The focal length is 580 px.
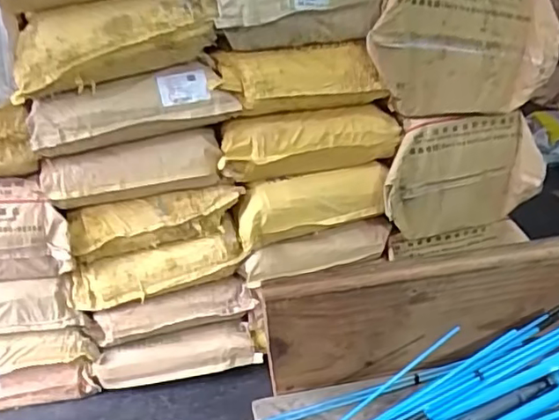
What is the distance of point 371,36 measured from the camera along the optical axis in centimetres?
122.9

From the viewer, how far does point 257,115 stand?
1.374 m

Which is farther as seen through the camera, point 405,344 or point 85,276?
point 85,276

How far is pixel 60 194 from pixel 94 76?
0.873 feet

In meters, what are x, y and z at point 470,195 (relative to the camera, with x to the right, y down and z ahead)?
(0.489, -0.033, 1.484)

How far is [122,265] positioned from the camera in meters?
1.392

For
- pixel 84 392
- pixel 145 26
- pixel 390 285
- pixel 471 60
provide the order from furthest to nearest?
pixel 84 392
pixel 471 60
pixel 145 26
pixel 390 285

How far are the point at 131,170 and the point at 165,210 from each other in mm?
124

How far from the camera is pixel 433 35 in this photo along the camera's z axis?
50.67 inches

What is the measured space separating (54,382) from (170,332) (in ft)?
1.033

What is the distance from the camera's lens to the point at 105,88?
4.123 feet

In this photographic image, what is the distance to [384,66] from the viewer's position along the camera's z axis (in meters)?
1.306

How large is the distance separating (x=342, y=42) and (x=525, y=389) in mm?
1091

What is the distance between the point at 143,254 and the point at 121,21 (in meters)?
0.517

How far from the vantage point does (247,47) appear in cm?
128.6

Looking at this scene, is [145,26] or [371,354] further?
[145,26]

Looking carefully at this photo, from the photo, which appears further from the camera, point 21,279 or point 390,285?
point 21,279

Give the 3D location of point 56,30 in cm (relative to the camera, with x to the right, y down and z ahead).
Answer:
(-43.1, -34.5, 118.8)

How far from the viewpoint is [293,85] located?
1303 millimetres

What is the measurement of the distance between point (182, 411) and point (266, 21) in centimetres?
93.6

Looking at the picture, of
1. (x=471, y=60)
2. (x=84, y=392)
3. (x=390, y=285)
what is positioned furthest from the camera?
(x=84, y=392)

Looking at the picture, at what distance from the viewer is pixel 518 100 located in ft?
4.500

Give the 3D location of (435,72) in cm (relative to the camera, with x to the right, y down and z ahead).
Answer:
(35.1, -30.4, 133.5)
